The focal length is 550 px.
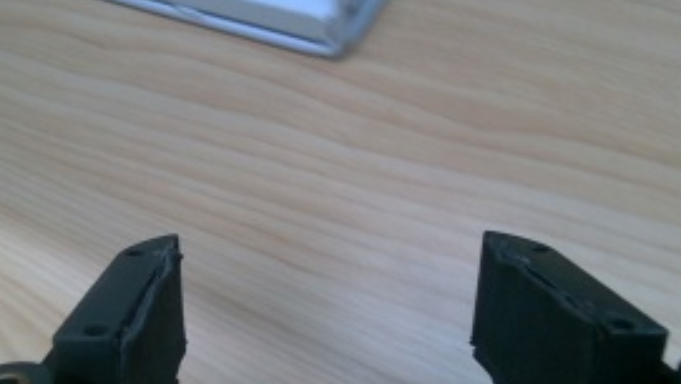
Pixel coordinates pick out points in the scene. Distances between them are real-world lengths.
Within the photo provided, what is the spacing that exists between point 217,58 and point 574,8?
132 millimetres

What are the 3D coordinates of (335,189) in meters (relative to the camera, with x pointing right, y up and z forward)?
(-0.002, 0.001, 0.158)

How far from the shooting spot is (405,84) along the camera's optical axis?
0.187 meters

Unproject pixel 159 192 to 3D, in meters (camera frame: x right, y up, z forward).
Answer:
(-0.053, 0.000, 0.155)

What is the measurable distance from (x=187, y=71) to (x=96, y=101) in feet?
0.105

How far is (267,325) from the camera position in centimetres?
13.0

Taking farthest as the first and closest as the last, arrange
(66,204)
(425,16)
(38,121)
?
(425,16) > (38,121) > (66,204)

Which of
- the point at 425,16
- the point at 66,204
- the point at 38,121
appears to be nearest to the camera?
the point at 66,204

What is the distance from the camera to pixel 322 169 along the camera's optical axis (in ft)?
0.533

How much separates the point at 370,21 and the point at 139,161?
0.323 ft

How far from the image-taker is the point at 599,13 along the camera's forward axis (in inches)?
8.42

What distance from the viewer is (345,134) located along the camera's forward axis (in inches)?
6.75

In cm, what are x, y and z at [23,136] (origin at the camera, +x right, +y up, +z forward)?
(-10.1, 1.8, 16.6)

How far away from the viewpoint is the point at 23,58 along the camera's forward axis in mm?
189

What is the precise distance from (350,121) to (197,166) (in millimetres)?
50

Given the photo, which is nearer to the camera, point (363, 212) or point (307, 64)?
point (363, 212)

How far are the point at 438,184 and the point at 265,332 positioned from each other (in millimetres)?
66

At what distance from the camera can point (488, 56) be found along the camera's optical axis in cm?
19.7

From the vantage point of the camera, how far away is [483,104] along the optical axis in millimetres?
182

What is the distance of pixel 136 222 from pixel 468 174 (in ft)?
0.314

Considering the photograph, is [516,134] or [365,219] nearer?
[365,219]

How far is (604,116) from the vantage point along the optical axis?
18.0 cm
